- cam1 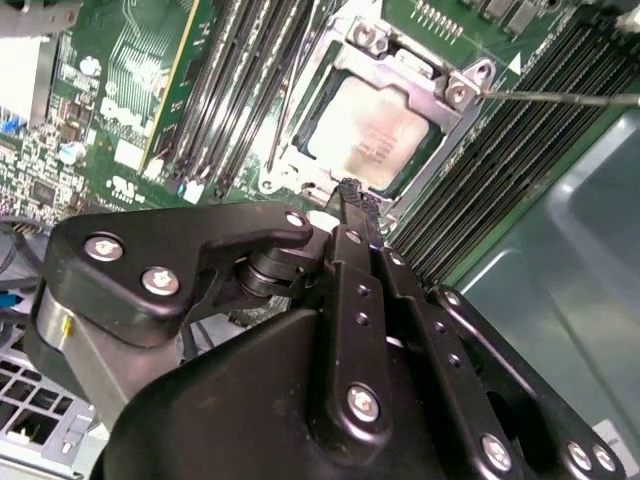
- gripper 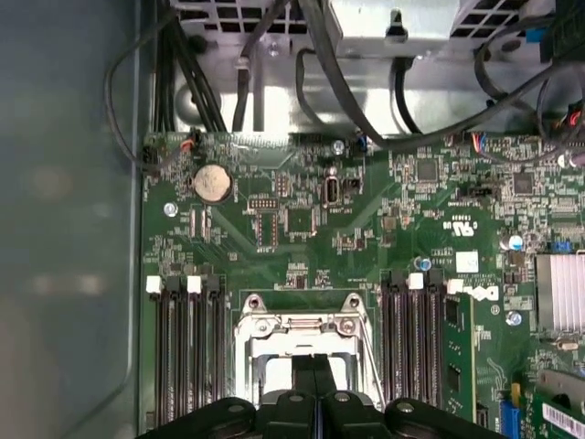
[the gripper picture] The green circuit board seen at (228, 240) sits 20.3 centimeters from the camera.
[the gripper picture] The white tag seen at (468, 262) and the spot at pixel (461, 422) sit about 12.8 centimeters from each other.
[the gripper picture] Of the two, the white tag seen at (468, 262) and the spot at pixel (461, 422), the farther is the white tag seen at (468, 262).
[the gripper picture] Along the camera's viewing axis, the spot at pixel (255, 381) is 19.6 centimeters out.
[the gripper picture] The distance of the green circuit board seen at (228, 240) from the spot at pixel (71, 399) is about 10.1 centimeters.
